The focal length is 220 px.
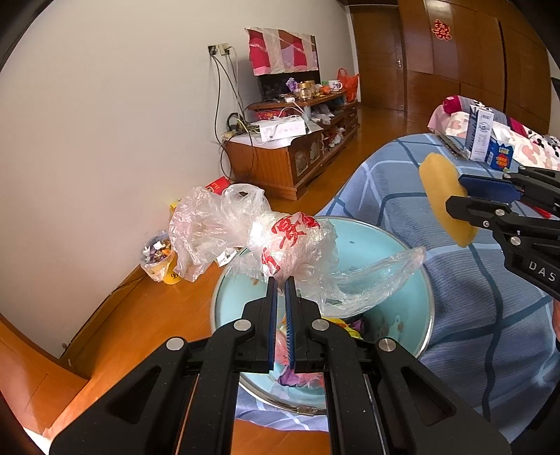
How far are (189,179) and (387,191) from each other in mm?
1176

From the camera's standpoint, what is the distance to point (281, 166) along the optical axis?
1.213 m

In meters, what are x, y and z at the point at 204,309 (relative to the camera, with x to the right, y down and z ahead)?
(-0.336, 0.349, 0.866)

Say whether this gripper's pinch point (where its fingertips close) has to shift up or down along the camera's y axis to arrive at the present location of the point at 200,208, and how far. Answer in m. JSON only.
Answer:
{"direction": "up", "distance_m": 0.047}

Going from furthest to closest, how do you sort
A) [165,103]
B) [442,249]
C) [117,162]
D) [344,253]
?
[165,103] → [117,162] → [344,253] → [442,249]

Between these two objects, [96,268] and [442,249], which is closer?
[442,249]

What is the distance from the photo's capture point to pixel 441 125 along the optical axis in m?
1.350

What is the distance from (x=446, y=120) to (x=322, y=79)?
1.589 m

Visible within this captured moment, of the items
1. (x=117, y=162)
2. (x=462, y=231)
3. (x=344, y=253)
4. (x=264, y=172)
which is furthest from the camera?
(x=264, y=172)

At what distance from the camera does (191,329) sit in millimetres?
797

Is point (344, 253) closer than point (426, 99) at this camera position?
Yes

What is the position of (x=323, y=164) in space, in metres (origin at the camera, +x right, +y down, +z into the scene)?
(0.318, -0.491, 1.537)

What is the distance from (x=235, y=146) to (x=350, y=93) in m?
1.277

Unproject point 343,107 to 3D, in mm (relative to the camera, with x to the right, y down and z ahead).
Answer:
(558, -1099, 1658)

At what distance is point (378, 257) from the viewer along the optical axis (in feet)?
0.838

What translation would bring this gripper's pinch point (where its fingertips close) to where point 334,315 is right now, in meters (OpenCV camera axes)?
(0.036, 0.022, 0.003)

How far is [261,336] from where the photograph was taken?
0.077m

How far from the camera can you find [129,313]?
0.867m

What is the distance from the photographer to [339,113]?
5.236 ft

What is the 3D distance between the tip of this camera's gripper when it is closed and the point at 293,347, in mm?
61

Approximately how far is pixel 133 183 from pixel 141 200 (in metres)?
0.103

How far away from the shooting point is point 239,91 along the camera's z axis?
4.064ft

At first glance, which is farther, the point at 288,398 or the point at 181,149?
the point at 181,149

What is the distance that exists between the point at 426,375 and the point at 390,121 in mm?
3420

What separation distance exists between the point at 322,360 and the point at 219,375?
35 millimetres

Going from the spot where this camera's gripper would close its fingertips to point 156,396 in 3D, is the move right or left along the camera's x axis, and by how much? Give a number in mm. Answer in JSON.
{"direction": "left", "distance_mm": 35}

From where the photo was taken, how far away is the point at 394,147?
0.376m
